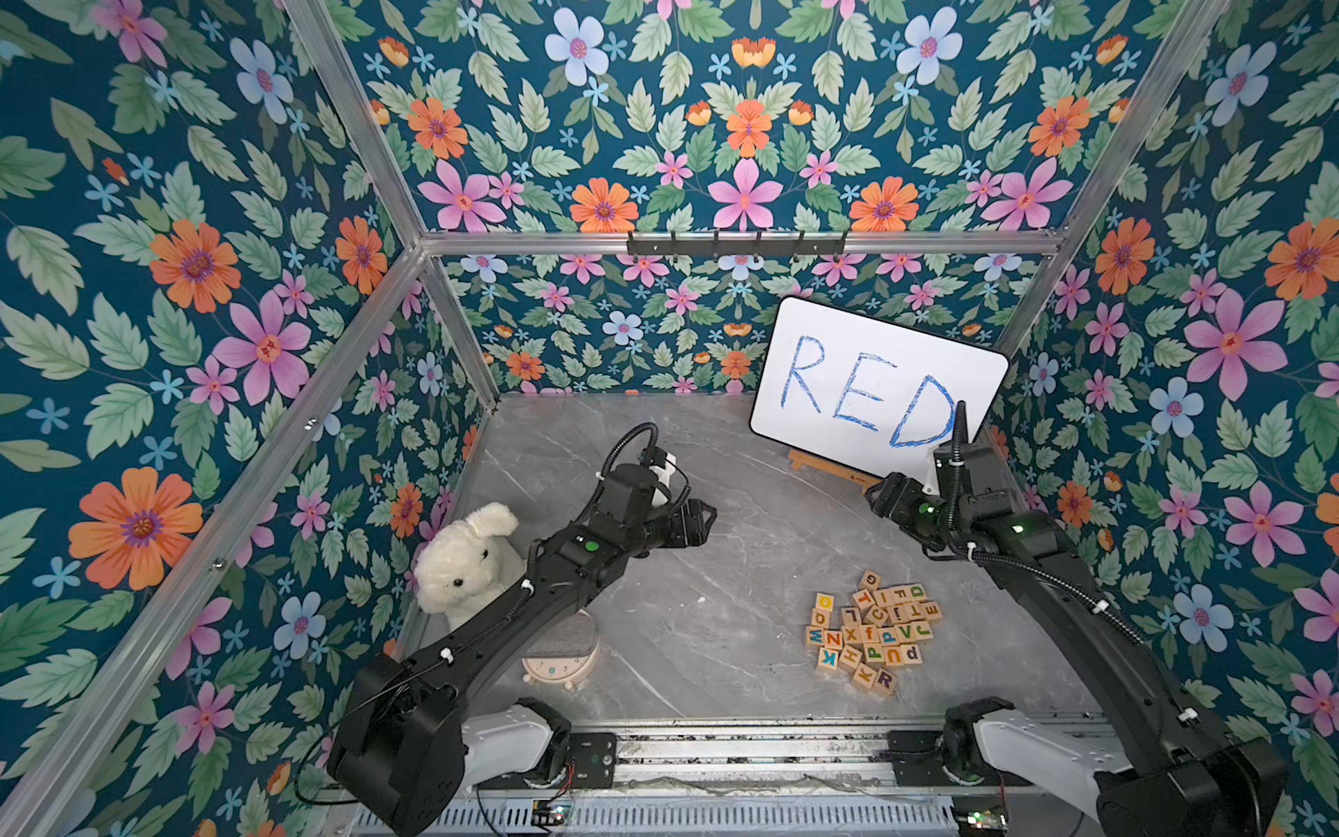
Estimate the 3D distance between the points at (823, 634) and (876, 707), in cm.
13.1
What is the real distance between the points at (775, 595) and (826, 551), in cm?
13.5
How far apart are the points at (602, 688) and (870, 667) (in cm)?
43.2
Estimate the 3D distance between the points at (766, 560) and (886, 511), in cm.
32.2
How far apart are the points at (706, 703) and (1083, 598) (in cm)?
55.4
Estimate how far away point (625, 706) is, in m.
0.806
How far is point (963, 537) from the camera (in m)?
0.558
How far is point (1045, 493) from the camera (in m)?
1.042
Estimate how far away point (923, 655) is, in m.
0.841
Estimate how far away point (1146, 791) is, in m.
0.402
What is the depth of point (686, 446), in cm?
113.6
